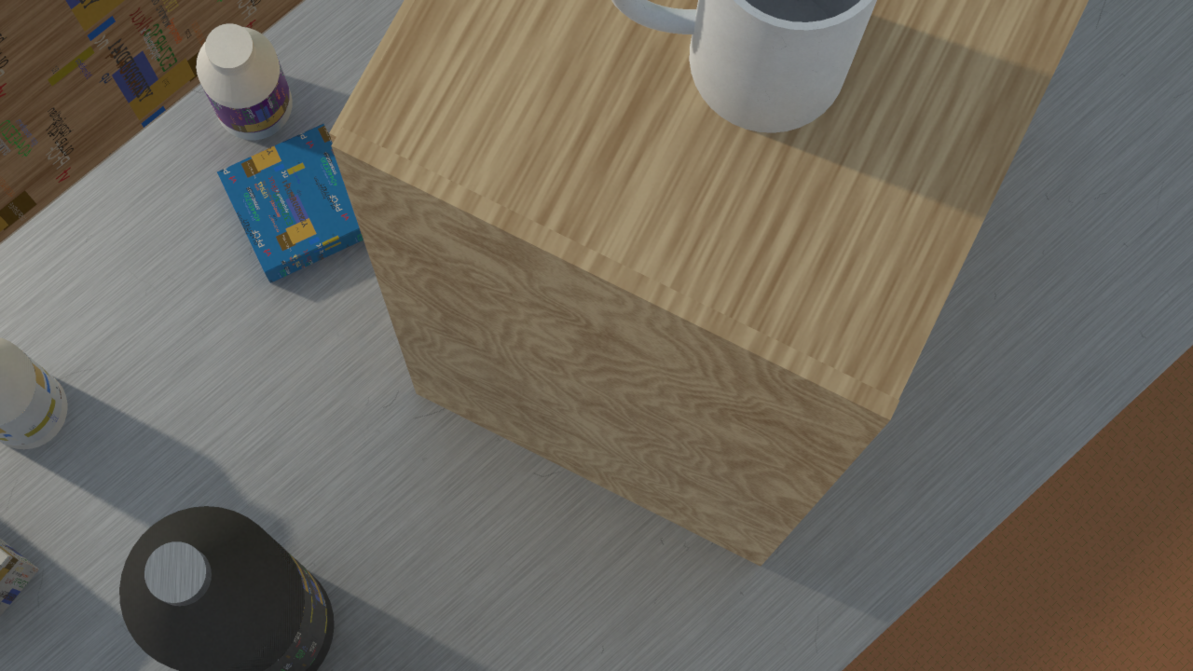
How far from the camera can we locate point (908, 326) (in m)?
0.80

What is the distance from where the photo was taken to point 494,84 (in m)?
0.82

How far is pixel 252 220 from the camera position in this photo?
130.5 centimetres

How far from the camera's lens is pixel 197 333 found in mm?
1315

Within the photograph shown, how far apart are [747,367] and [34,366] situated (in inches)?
22.86

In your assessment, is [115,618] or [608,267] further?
[115,618]

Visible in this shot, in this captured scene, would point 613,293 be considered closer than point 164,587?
Yes

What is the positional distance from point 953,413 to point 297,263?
0.45 metres

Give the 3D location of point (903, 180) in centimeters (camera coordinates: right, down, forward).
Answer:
(12.6, -6.4, 81.4)

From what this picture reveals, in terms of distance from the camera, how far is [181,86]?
7.202 ft

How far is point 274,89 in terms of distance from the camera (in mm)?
1290

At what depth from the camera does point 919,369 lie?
4.329ft

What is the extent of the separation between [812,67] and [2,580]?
703 millimetres

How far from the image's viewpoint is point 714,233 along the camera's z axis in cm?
80.7

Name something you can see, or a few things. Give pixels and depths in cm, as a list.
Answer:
- box (293, 203): 130.8 cm

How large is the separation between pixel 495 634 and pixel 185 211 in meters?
0.35

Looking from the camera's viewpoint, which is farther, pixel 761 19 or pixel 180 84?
pixel 180 84

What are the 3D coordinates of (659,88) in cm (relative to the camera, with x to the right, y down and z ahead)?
(2.6, -10.3, 82.1)
